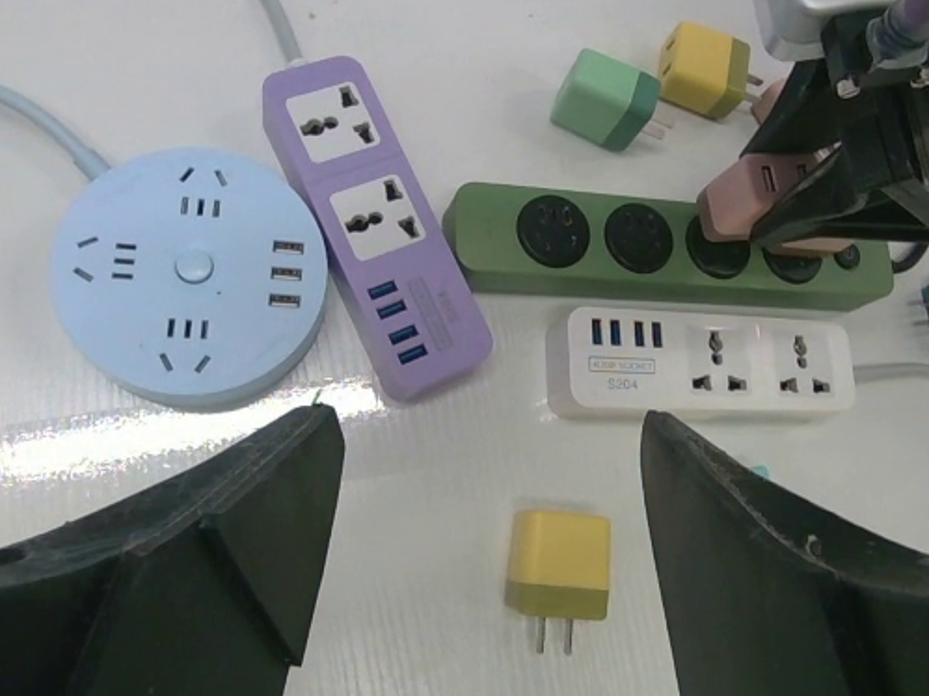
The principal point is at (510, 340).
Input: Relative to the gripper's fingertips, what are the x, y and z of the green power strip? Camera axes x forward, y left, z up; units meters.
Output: [0.200, -0.035, 0.062]
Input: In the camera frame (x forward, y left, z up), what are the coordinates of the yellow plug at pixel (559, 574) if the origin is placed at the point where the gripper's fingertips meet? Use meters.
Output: [0.164, -0.026, -0.085]
